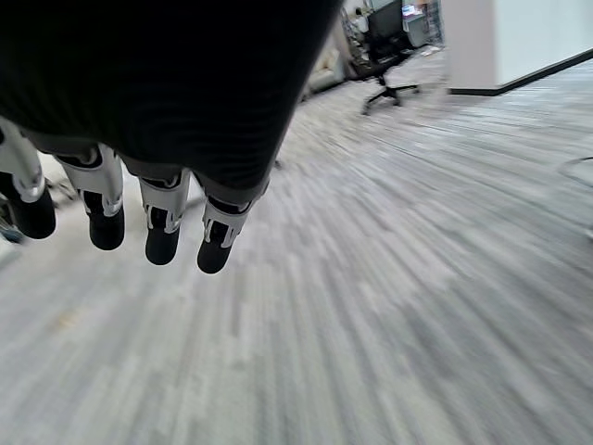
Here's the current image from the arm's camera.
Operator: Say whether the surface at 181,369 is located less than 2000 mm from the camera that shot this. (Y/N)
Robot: Y
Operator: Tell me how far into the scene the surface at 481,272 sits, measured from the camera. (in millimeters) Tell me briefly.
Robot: Maybe 754 mm.
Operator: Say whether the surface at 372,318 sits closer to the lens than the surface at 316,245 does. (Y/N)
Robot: Y
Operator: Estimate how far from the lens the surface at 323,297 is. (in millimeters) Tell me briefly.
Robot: Approximately 945 mm.
